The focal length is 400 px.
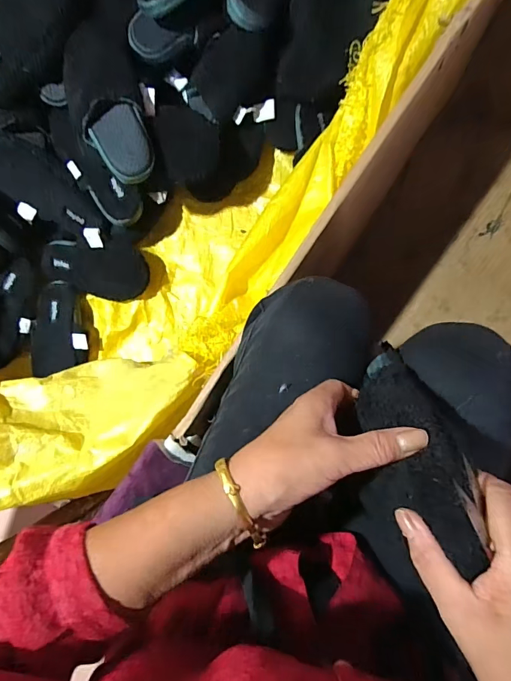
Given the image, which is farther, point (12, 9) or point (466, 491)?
point (12, 9)

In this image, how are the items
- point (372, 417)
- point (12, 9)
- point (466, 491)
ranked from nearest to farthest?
point (466, 491), point (372, 417), point (12, 9)

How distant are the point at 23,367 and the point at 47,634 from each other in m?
0.687

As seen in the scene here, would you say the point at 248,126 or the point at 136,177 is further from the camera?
the point at 248,126

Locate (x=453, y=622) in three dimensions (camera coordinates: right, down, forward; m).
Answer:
(0.104, 0.149, 0.206)

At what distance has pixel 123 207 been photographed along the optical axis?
694 millimetres

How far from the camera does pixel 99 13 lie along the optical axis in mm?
629

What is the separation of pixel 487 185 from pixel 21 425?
2.745ft

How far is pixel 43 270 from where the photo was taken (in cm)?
78.7

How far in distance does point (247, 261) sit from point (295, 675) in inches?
19.78

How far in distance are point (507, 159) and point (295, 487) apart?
2.414ft

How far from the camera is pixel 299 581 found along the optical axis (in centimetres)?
31.2

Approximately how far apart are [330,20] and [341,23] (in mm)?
15

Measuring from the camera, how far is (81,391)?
0.589 m

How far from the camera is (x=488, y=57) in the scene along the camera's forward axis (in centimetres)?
61.3

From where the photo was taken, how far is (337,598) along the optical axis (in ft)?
0.995

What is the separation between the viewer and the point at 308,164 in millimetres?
605

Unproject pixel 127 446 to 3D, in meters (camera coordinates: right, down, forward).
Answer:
(-0.163, 0.136, 0.500)

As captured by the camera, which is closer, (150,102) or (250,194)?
(150,102)

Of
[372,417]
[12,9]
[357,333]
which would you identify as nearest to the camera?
[372,417]

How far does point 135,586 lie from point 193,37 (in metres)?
0.730

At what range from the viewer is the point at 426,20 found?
496mm

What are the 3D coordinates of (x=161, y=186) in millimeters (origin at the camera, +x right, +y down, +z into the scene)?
(-170, -275, 734)
